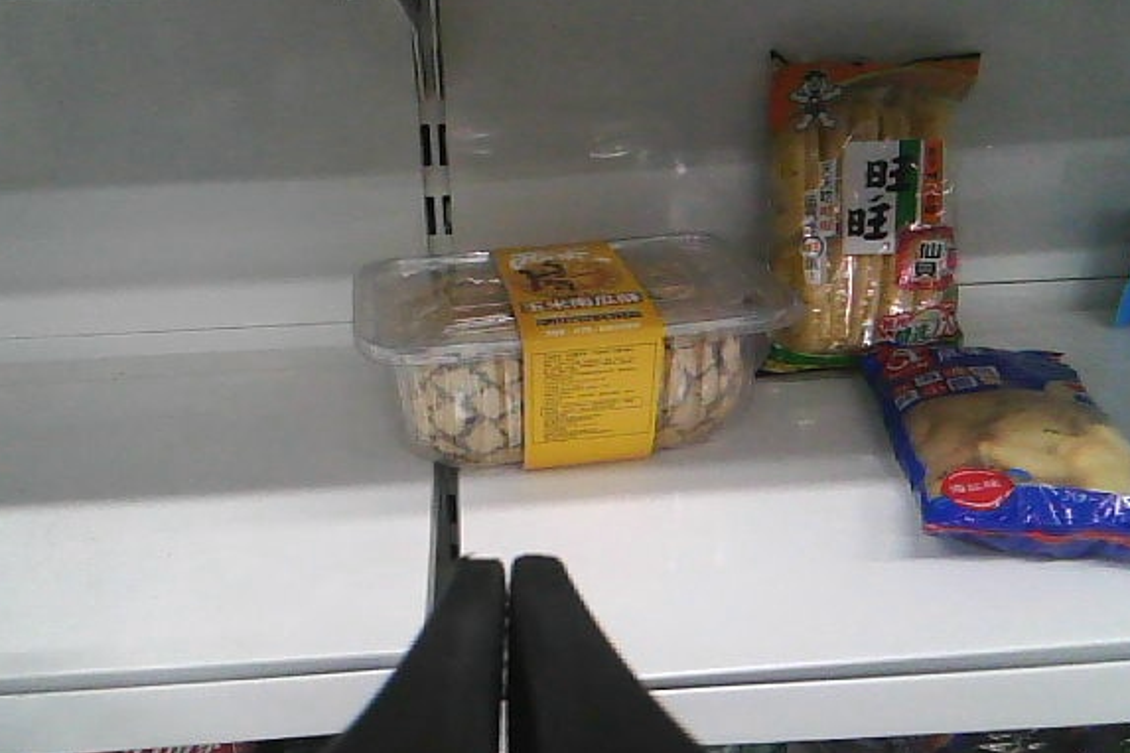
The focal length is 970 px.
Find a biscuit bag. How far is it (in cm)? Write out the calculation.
Position in the image: (862, 229)
Opposite edges: (869, 345), (873, 63)
Size in pixels = √((873 − 869)² + (345 − 63)²) = 282 px
Real size ≈ 17.8 cm
Distance = focal length × real size ÷ size in pixels = 970 × 17.8 ÷ 282 = 61.2 cm
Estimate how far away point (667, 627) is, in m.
0.426
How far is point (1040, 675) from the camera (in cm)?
39.9
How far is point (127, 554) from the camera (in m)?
0.497
